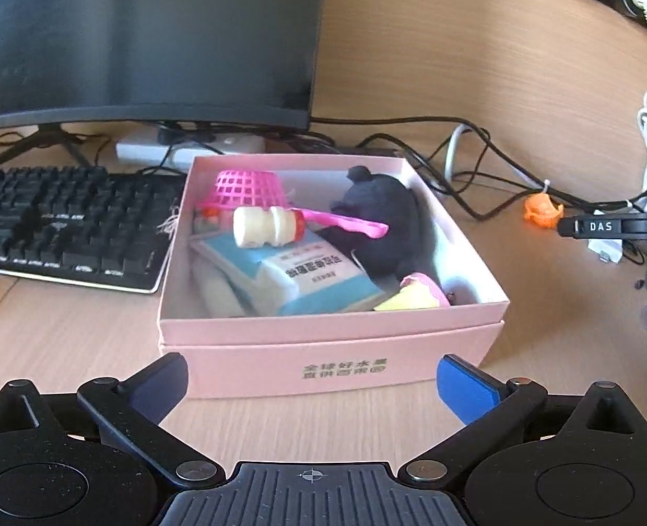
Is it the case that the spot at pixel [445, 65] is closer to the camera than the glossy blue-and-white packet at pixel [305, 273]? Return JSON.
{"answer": false}
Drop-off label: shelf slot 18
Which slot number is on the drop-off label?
The label gives slot 18.
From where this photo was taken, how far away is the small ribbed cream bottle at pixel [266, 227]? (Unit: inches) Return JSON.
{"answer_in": 9.4}
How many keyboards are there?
There is one keyboard.
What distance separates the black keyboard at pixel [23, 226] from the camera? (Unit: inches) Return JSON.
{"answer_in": 10.6}
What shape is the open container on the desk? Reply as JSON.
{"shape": "rectangular"}
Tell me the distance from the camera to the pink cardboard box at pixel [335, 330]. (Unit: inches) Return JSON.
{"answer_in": 7.6}
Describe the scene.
An open pink box sits on a light wood desk, holding a black plush, a blue-and-white packet and other small items. A monitor and a black keyboard are to the left, with cables running behind the box. Black gripper fingers show at the bottom of the view.
